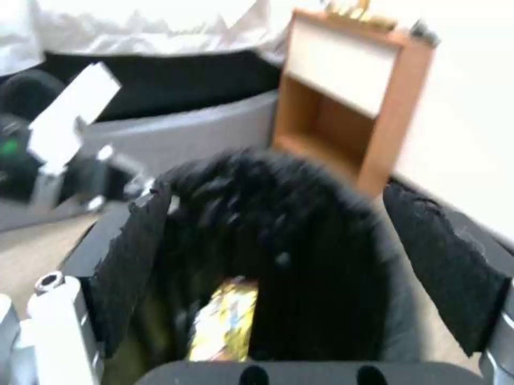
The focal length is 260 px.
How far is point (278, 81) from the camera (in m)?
1.07
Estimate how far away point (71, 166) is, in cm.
21.2
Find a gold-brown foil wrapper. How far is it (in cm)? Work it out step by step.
Location: (222, 326)
Opposite edges: (195, 317), (251, 326)
Size in pixels = √((251 - 195)² + (326 - 317)²) = 57 px
Real size ≈ 6.9 cm
Distance from the camera = focal length · real size / size in pixels = 260 · 6.9 / 57 = 31.5 cm
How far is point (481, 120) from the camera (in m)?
0.86
